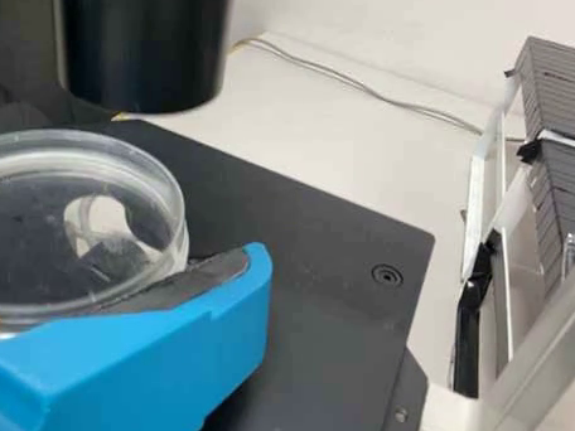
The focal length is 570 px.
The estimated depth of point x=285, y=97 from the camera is 72.9 centimeters.
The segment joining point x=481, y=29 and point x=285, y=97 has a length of 27.6 centimeters.
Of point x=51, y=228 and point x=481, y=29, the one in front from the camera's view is point x=51, y=228.
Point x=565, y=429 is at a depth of 14.3 centimeters.
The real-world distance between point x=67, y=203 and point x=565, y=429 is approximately 17.3 centimeters.
